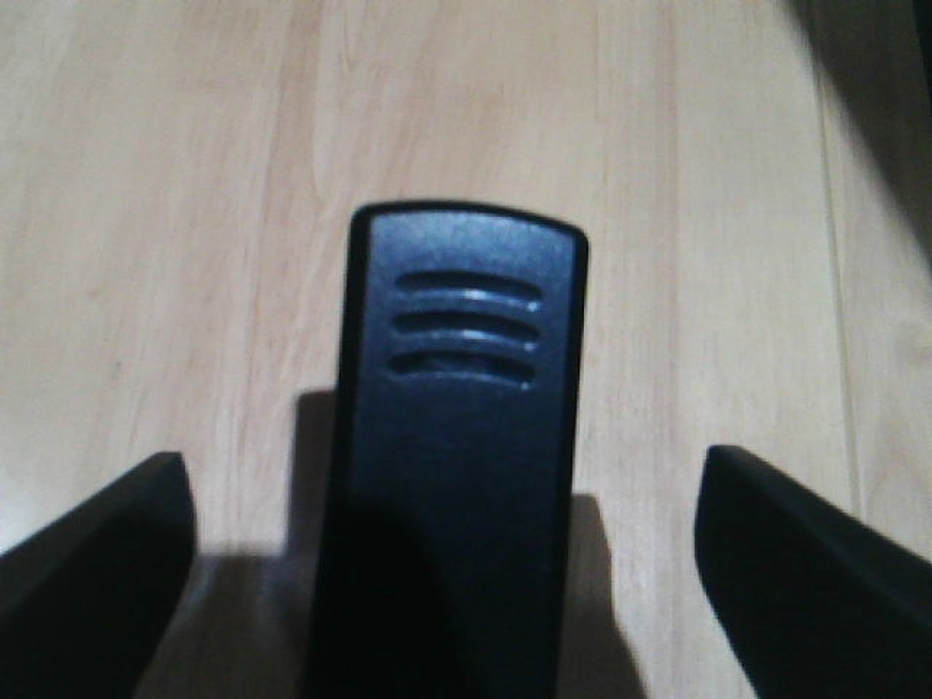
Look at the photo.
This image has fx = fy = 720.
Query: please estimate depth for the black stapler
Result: 86 millimeters
